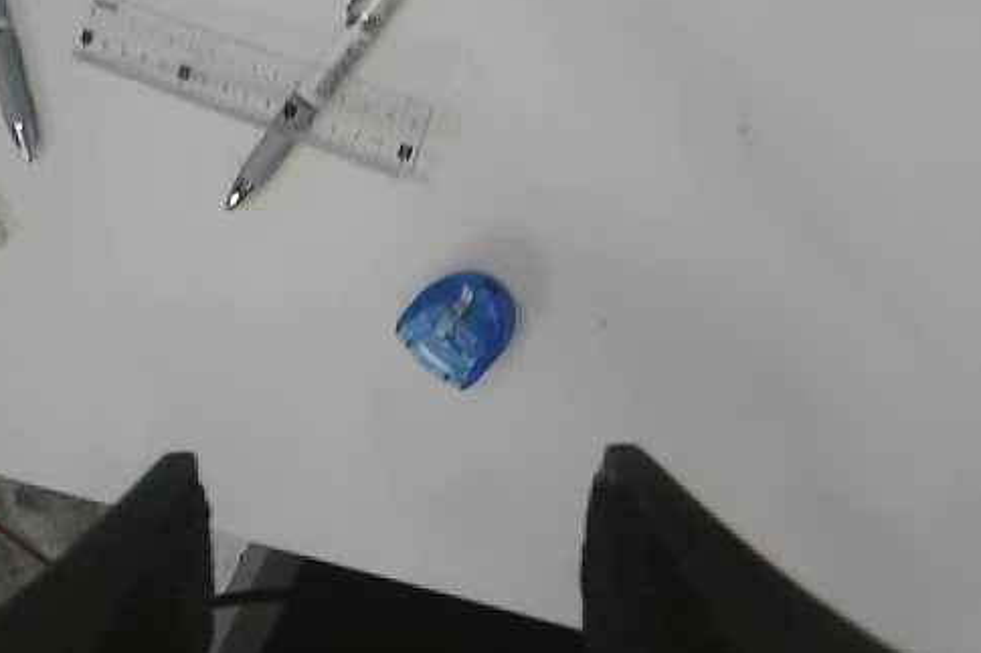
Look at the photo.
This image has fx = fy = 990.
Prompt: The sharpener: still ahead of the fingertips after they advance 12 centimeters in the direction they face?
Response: yes

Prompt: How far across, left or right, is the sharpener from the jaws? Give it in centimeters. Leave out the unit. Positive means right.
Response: +2.7

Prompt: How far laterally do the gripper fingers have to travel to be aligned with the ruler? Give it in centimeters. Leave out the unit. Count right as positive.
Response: -4.7

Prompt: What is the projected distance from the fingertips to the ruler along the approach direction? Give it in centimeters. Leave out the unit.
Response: 28.3

